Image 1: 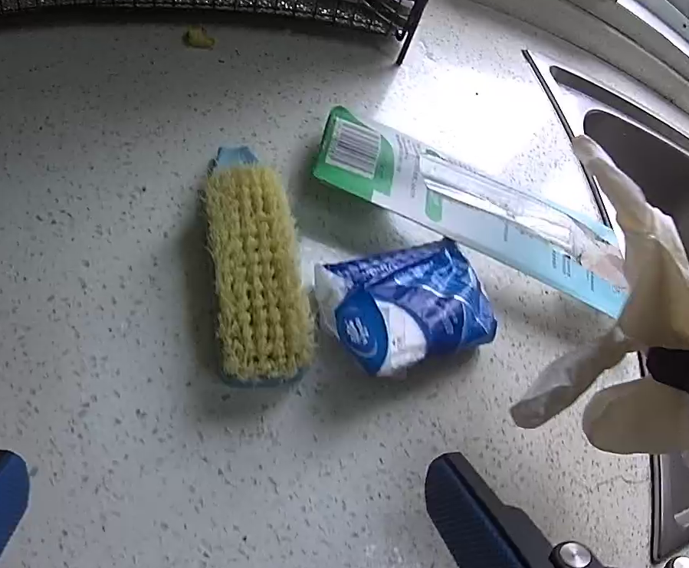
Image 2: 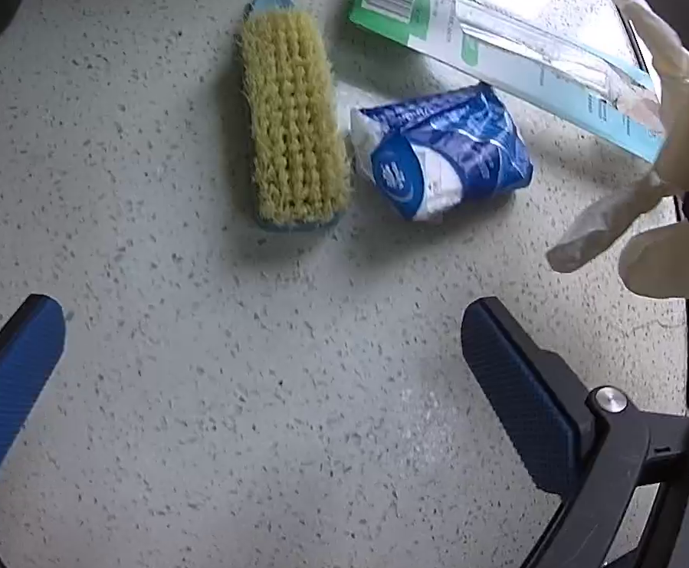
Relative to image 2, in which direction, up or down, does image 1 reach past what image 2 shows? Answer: up
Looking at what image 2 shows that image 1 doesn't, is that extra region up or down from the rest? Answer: down
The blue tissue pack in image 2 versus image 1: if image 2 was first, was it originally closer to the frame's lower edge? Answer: no
